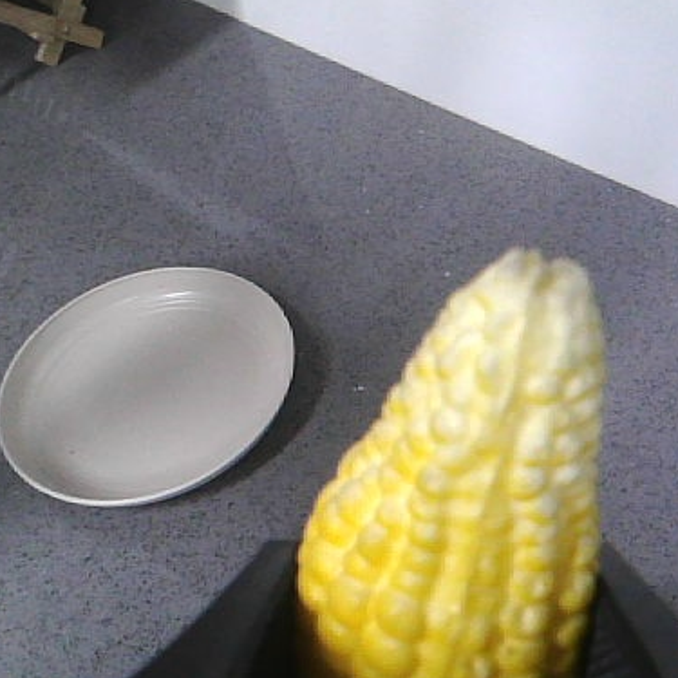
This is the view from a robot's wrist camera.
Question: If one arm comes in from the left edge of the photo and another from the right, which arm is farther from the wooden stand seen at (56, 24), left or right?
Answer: Right.

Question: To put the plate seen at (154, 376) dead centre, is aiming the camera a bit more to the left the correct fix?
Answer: Yes.

